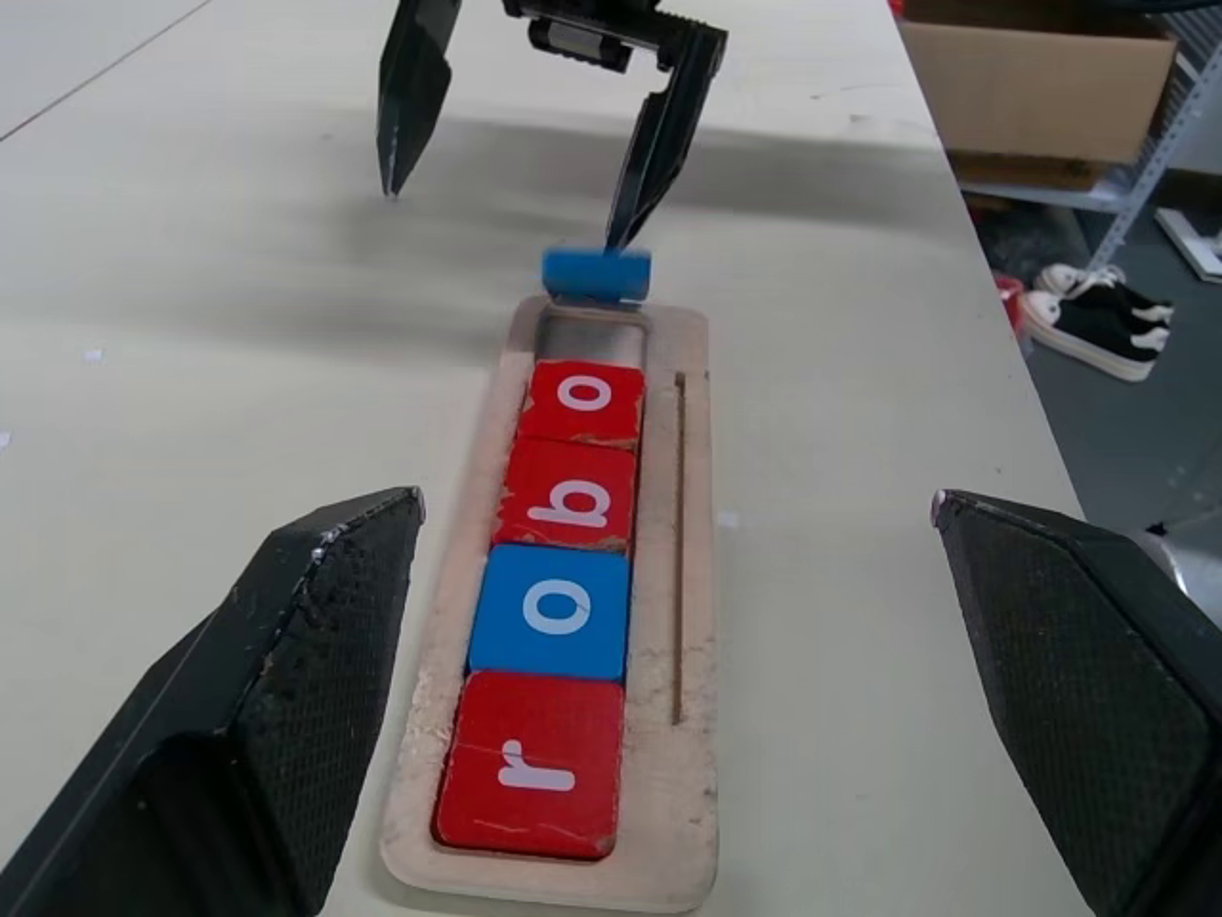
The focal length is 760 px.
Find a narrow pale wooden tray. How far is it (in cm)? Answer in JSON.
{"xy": [659, 870], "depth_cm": 12.9}
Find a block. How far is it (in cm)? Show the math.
Position in the image: (554, 602)
Edges: (478, 606), (626, 618)
Size in pixels = √((626 - 478)² + (618 - 606)²) = 148 px
Physical size ≈ 3.1 cm
Distance = focal length · physical size / size in pixels = 760 · 3.1 / 148 = 15.9 cm
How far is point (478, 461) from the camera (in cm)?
19.2
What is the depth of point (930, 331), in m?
0.24
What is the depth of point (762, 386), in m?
0.22
